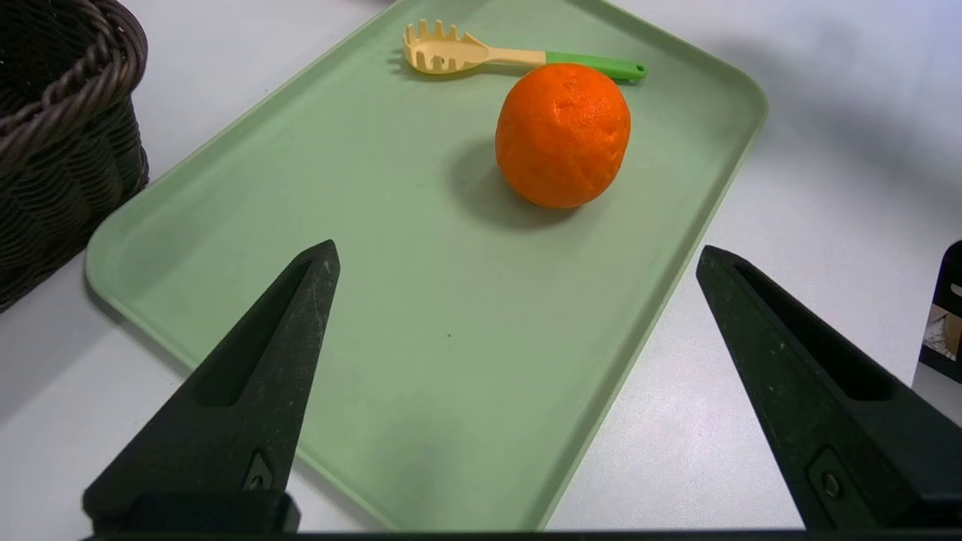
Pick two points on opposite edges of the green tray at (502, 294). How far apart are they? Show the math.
Physical span ~ 27.3 cm
Opposite edges: (237, 120), (643, 341)
Span in pixels = sqrt((643 - 237)**2 + (341 - 120)**2) = 462 px
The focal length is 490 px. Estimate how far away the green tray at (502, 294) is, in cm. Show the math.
Distance = focal length * physical span / span in pixels = 490 * 27.3 / 462 = 29.0 cm
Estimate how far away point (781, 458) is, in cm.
9.0
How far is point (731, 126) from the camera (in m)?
0.347
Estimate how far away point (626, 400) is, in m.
0.252
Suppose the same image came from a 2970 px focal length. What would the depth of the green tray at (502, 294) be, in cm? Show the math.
Distance = focal length * physical span / span in pixels = 2970 * 27.3 / 462 = 175.5 cm
